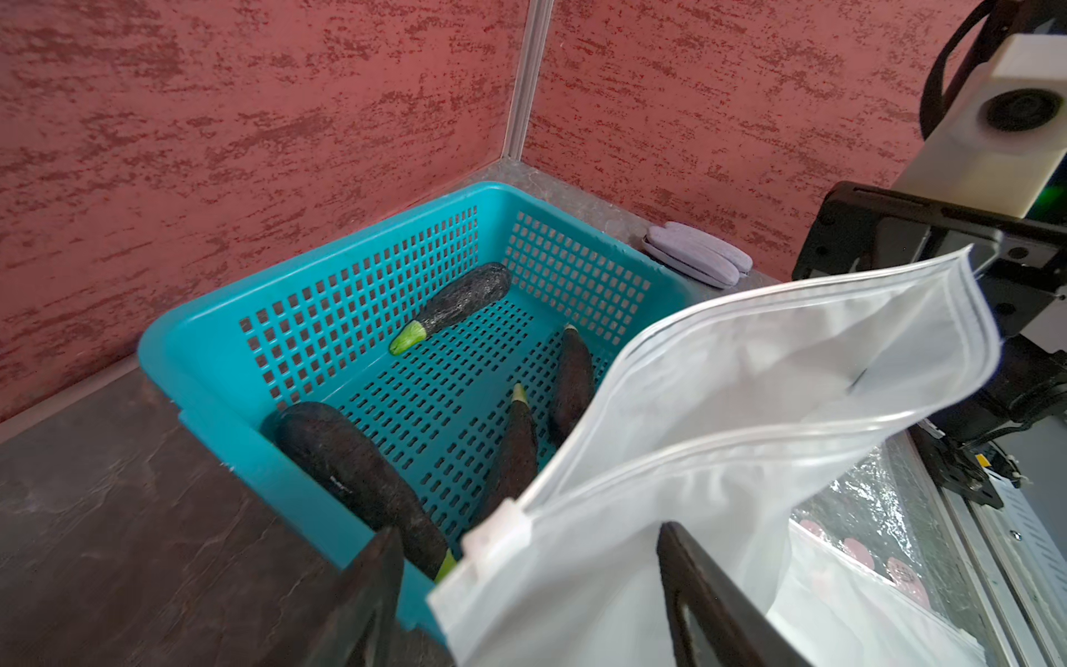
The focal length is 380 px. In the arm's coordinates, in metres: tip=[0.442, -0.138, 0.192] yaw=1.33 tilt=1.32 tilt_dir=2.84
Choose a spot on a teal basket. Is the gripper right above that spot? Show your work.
Teal basket: at (189, 369)
Going straight down, the gripper lands: below the picture
Error right in the picture ≈ -0.167 m
Error up in the picture ≈ 0.098 m
Picture right, in the arm's axes = (cos(yaw), sin(yaw)) = (cos(1.33), sin(1.33)) = (0.238, 0.971)
Picture up, in the arm's axes = (-sin(yaw), cos(yaw)) = (-0.971, 0.238)
Move = error right * picture right + error up * picture up = -0.167 * (0.238, 0.971) + 0.098 * (-0.971, 0.238) = (-0.135, -0.139) m
Goal = tip + move = (0.442, -0.138) + (-0.135, -0.139) = (0.307, -0.277) m
Distance to move = sqrt((-0.135)^2 + (-0.139)^2) = 0.194 m
Lined up (within 0.02 m)? 0.194 >= 0.02, so no
